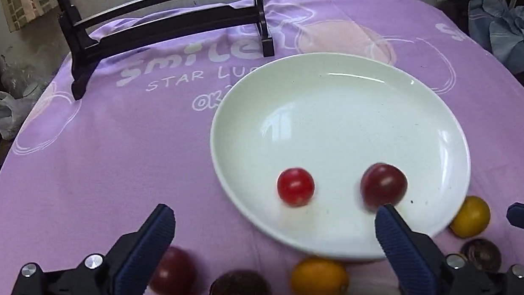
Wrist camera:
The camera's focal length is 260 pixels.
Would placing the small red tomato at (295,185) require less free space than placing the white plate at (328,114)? yes
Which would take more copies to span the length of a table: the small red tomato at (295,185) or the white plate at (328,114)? the small red tomato
